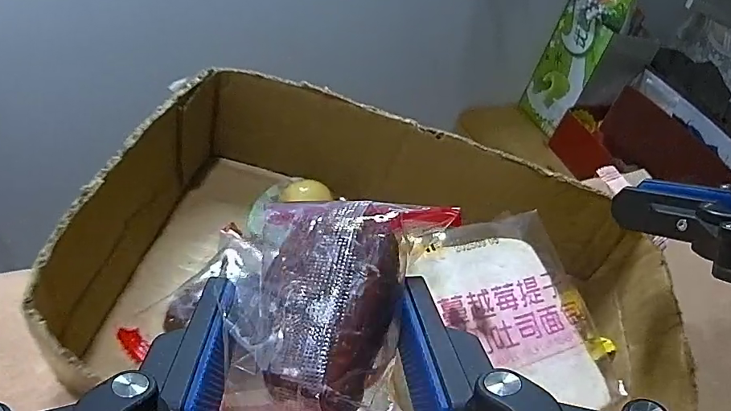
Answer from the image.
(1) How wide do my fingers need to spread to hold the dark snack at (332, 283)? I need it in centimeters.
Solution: 3.0cm
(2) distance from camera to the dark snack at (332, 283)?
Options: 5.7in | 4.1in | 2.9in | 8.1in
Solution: 4.1in
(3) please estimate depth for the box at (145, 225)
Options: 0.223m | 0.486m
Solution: 0.223m
